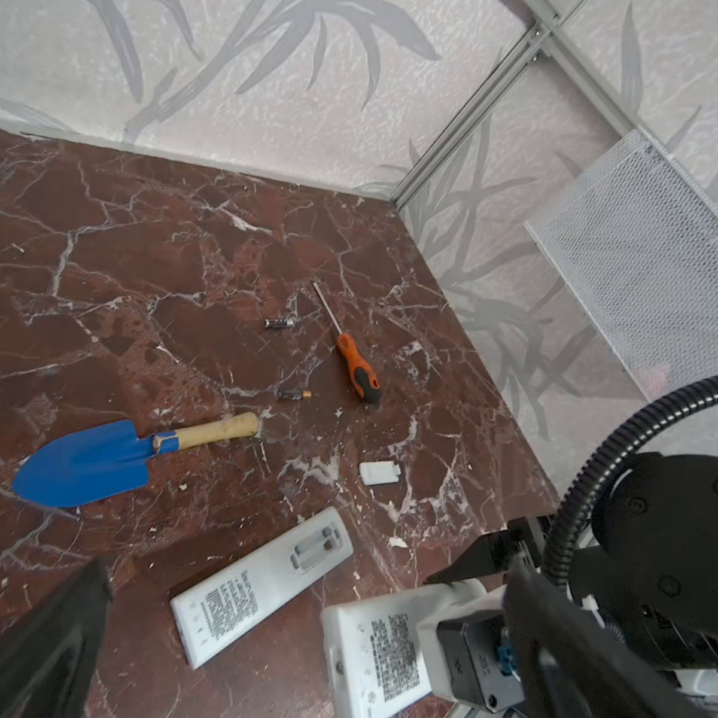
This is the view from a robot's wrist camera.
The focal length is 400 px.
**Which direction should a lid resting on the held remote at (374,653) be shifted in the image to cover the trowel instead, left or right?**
Left.

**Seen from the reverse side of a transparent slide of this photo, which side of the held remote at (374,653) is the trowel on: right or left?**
Right.

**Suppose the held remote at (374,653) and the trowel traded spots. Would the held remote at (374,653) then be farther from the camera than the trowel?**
Yes.

